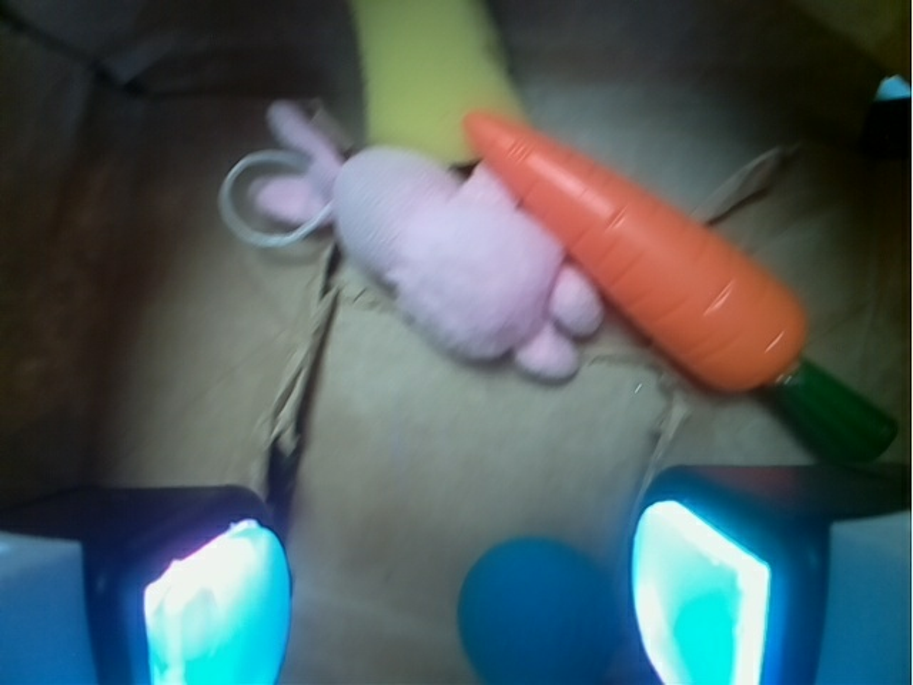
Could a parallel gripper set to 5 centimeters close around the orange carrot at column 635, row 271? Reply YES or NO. YES
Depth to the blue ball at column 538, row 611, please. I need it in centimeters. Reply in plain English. Maybe 11.1 centimeters.
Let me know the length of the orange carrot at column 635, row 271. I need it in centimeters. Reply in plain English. Around 9.5 centimeters, longest side.
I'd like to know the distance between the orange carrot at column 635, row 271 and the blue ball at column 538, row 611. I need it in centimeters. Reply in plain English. Around 8.4 centimeters.
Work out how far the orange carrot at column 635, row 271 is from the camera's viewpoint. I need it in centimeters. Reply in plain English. The orange carrot at column 635, row 271 sits about 10.7 centimeters away.
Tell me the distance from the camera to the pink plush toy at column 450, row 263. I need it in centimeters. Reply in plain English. It's 11.2 centimeters away.
